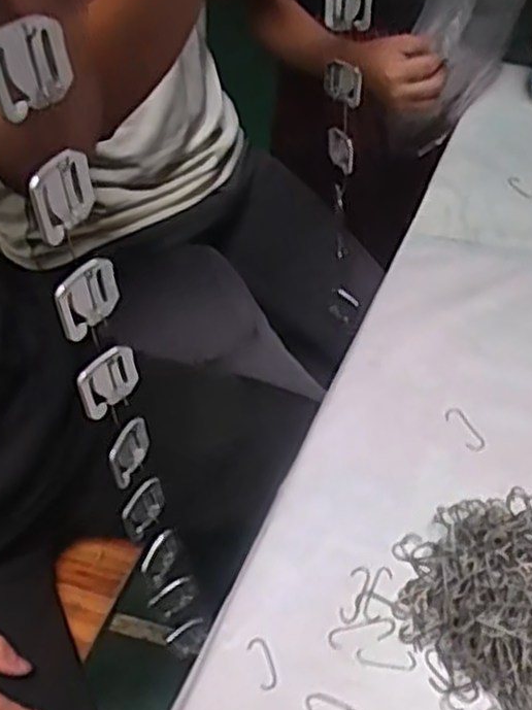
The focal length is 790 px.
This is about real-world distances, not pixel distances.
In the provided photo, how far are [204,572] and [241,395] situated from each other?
6.39 inches

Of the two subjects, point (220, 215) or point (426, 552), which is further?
point (220, 215)

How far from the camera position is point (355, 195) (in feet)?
3.596

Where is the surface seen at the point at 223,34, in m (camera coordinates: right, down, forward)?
(-0.051, -0.393, 0.990)

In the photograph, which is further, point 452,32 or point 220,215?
point 220,215

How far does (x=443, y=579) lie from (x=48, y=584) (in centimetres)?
33.2

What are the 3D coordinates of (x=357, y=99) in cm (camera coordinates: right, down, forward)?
(8.9, -24.6, 76.5)

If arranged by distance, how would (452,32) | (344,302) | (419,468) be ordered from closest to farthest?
(419,468) → (452,32) → (344,302)

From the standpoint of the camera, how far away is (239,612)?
510 mm

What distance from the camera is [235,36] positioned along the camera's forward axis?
99.9 centimetres

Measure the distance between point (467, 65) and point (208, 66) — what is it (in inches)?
12.60

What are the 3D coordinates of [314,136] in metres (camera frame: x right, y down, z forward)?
(0.067, -0.294, 1.072)

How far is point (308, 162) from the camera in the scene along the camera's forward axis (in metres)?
1.099

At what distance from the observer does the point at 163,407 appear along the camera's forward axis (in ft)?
2.306

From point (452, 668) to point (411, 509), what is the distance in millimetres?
121

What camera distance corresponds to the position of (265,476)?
0.694m

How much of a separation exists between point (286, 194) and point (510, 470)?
0.610 metres

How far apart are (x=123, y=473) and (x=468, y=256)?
43.5 cm

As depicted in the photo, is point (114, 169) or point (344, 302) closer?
point (114, 169)

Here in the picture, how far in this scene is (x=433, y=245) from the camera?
2.630 ft

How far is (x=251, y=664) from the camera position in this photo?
0.486 m

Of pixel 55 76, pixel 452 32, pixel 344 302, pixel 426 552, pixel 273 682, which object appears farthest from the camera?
pixel 344 302

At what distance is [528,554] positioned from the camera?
0.477 metres
